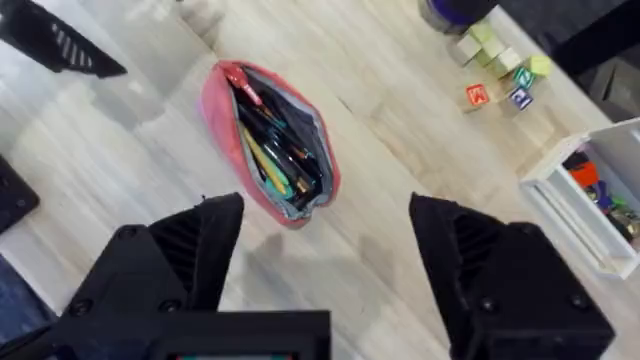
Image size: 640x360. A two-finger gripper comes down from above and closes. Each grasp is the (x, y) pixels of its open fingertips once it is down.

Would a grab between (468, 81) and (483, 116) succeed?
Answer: Yes

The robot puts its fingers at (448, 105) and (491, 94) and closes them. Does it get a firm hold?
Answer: Yes

